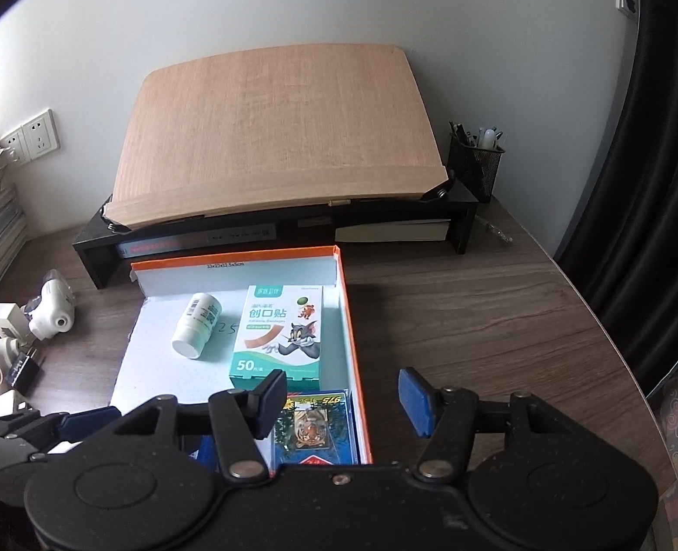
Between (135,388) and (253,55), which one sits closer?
(135,388)

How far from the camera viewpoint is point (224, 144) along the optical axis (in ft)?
1.074

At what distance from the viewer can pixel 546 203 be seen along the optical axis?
24.04 inches

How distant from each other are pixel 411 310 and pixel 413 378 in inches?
8.04

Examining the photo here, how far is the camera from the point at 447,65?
415 millimetres

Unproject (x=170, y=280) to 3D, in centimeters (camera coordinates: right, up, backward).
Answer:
(-18.0, -0.3, -31.5)

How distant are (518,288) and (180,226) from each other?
0.383m

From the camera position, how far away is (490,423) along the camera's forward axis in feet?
0.267

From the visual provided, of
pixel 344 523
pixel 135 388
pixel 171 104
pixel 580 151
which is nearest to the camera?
pixel 344 523

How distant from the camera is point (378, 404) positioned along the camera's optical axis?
0.240m

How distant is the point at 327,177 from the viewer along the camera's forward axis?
310 millimetres

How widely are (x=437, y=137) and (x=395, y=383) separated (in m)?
0.423

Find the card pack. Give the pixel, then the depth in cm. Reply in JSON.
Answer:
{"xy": [314, 423], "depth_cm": 20.6}

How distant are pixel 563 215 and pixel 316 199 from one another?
654mm

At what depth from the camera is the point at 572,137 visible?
50.4 cm

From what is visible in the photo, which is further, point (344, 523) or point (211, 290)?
point (211, 290)

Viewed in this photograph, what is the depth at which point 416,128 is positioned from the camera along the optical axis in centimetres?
35.1

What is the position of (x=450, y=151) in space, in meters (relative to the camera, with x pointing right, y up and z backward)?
(0.185, 0.211, -0.498)
